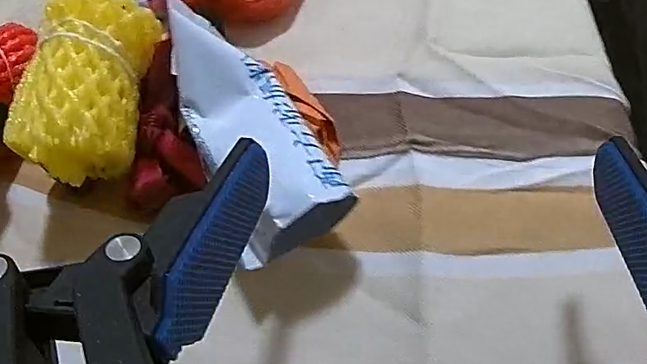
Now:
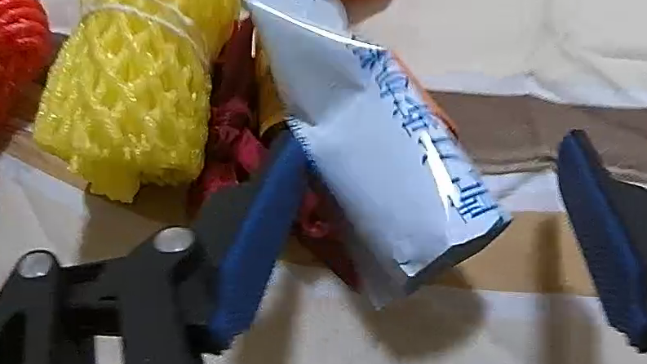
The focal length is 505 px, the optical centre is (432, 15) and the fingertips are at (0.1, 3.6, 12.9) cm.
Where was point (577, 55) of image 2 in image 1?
[445, 56]
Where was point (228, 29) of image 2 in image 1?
[150, 50]
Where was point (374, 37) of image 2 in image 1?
[275, 54]
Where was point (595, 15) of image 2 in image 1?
[466, 21]
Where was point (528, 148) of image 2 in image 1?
[397, 134]
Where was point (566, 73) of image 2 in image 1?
[433, 71]
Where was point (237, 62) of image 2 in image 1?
[160, 77]
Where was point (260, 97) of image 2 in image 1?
[179, 105]
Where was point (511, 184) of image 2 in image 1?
[383, 165]
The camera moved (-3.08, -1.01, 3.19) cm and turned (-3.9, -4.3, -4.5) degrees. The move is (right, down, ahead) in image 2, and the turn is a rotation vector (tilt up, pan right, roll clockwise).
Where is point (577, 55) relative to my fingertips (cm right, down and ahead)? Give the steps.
Same point in image 1: (445, 56)
Lens distortion: small
Corrected for the turn = (445, 56) rotated by (3.9, 4.3, 4.5) degrees = (481, 24)
Shift in x = 481 - 577 = -96 px
Pixels from centre = 481 - 432 = 49 px
Depth = (focal length × move right - pixels from centre × move ahead) / shift = (505 × (-3.08) - 49 × 3.19) / (-96) = (-1555.4 - 156.31) / (-96) = -1711.71 / (-96) = 17.8 cm
Right of the camera ≈ 5.3 cm
Down from the camera ≈ 1.4 cm
Offset = (right, down, depth) - fingertips = (5.3, 1.4, 17.8) - (0.1, 3.6, 12.9) = (5.2, -2.2, 4.9) cm
Would the fingertips close on that exact spot? no
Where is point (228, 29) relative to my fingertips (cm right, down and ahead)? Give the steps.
Same point in image 1: (150, 50)
Lens distortion: noticeable, but triangulation still works here
Corrected for the turn = (150, 50) rotated by (3.9, 4.3, 4.5) degrees = (198, -5)
Shift in y = -5 - 29 = -34 px
Pixels from centre = -5 - 15 = -20 px
Depth = (focal length × move down - pixels from centre × move ahead) / shift = (505 × (-1.01) - (-20) × 3.19) / (-34) = (-510.05 - (-63.8)) / (-34) = -446.25 / (-34) = 13.1 cm
Right of the camera ≈ -5.6 cm
Down from the camera ≈ 0.4 cm
Offset = (right, down, depth) - fingertips = (-5.6, 0.4, 13.1) - (0.1, 3.6, 12.9) = (-5.7, -3.2, 0.2) cm
Would the fingertips close on that exact spot? no
